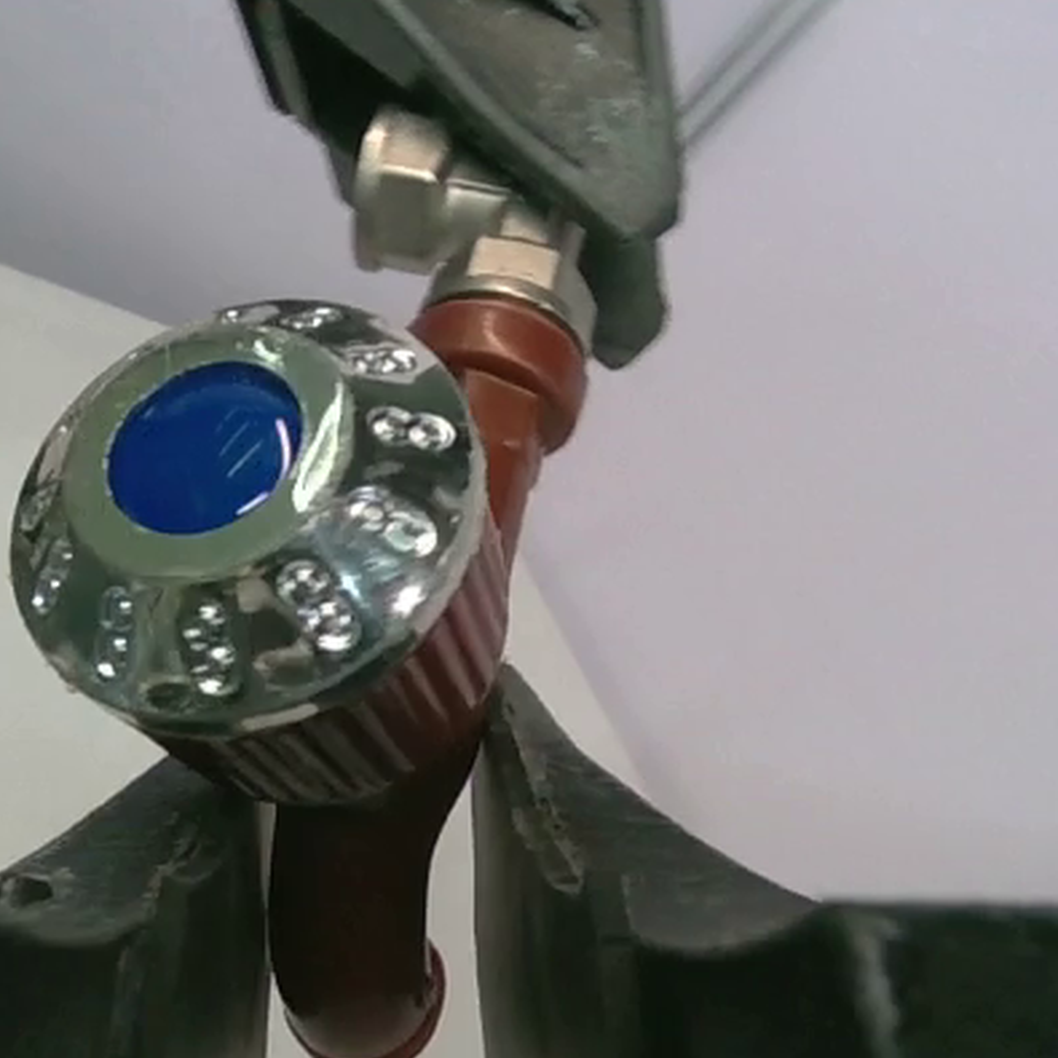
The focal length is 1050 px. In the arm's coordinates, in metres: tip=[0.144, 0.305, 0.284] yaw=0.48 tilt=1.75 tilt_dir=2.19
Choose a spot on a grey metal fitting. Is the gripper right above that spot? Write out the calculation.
Grey metal fitting: at (432, 210)
Spot straight below the gripper: left of the picture
Error right in the picture ≈ -0.025 m (measured parallel to the ground, though from here the point appears right of the landing spot)
Error up in the picture ≈ 0.047 m
Picture right, in the arm's axes = (cos(yaw), sin(yaw)) = (cos(0.48), sin(0.48)) = (0.887, 0.462)
Picture up, in the arm's axes = (-sin(yaw), cos(yaw)) = (-0.462, 0.887)
Move = error right × picture right + error up × picture up = -0.025 × (0.887, 0.462) + 0.047 × (-0.462, 0.887) = (-0.044, 0.030) m
Goal = tip + move = (0.144, 0.305) + (-0.044, 0.030) = (0.100, 0.335) m
Length of the move = √((-0.044)² + 0.030²) = 0.053 m
Lined up (within 0.02 m)? 0.053 ≥ 0.02, so no
